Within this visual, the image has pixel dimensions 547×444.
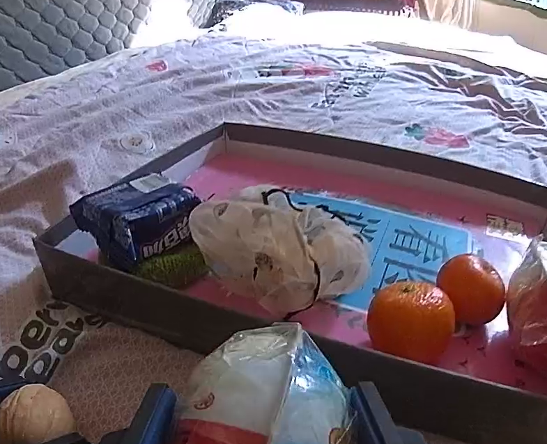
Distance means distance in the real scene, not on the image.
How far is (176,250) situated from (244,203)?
53 mm

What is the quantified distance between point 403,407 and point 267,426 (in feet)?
0.297

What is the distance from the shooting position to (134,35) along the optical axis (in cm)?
100.8

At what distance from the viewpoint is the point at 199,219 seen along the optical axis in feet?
0.657

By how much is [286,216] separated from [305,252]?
0.83 inches

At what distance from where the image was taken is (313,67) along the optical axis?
65.4 cm

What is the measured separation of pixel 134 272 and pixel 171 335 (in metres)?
0.040

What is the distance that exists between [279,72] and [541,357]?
56.5 cm

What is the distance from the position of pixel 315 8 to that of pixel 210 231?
1883 millimetres

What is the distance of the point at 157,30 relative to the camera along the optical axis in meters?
1.084

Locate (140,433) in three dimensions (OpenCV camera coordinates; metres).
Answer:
(-0.029, 0.045, 0.082)

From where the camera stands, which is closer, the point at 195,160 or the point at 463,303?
the point at 463,303

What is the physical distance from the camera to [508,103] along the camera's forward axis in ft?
1.895

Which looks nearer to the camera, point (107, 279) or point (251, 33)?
point (107, 279)

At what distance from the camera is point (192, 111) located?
1.590 feet

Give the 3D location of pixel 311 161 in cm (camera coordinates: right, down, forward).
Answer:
(3.3, -5.3, 37.0)

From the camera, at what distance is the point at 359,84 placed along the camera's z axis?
0.589 meters

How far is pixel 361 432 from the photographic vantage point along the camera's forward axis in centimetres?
9.5

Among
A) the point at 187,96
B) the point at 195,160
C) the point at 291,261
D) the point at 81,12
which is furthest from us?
the point at 81,12

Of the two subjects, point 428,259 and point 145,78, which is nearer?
point 428,259

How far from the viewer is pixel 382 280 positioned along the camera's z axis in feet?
0.772

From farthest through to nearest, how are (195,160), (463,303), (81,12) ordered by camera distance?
1. (81,12)
2. (195,160)
3. (463,303)

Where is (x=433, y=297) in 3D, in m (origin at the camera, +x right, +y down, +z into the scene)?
(0.069, 0.031, 0.172)
